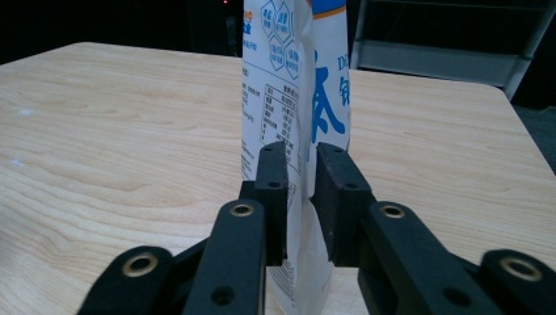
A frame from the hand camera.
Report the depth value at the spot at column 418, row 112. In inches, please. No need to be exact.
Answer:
Roughly 13 inches
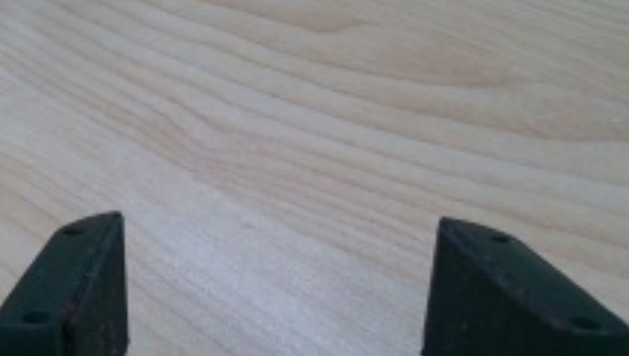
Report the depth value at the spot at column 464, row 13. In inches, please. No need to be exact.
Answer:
Roughly 9 inches
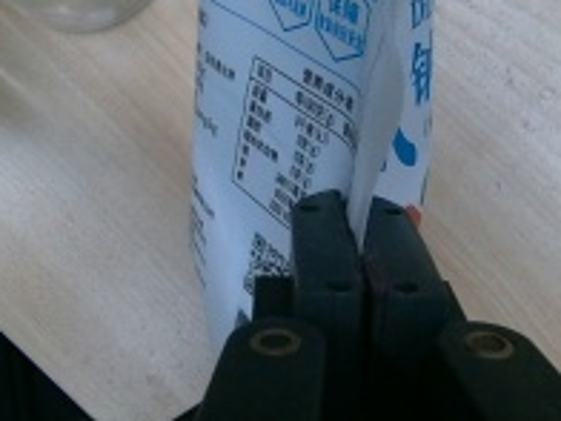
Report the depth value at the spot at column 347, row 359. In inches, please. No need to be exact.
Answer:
Roughly 3 inches
